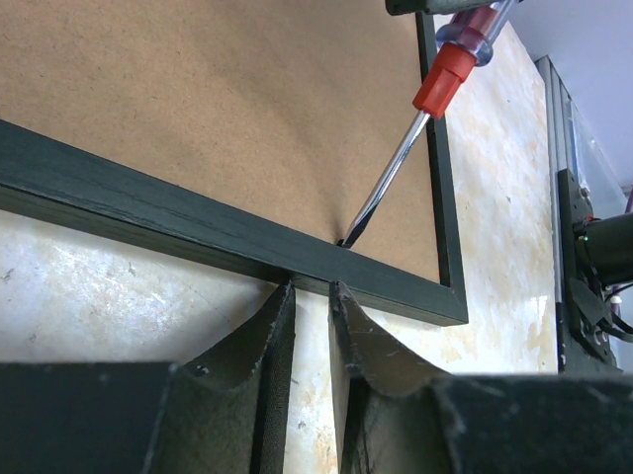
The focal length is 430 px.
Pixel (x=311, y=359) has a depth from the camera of 15.4 cm.
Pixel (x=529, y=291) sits 32.0 cm from the camera.
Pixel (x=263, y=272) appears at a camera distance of 14.2 cm.
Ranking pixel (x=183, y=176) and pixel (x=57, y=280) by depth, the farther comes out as pixel (x=183, y=176).
